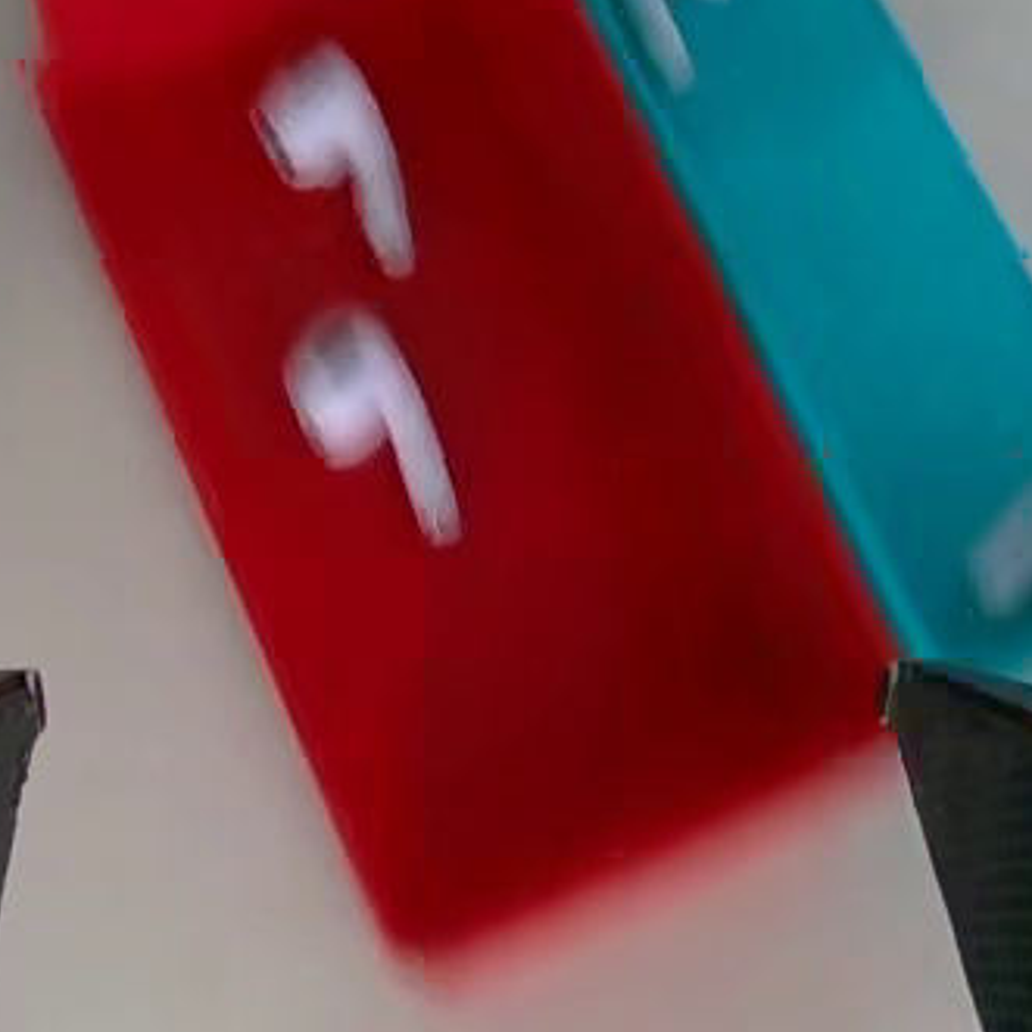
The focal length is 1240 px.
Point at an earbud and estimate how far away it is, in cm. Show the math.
Position in the image: (350, 388)
Endpoints: (325, 460), (425, 410)
Size in pixels = √((425 − 325)² + (460 − 410)²) = 112 px
True size ≈ 2.4 cm
Distance = focal length × true size / size in pixels = 1240 × 2.4 / 112 = 26.6 cm
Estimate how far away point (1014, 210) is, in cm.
31.6
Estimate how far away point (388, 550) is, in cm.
26.4
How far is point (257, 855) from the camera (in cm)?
24.5
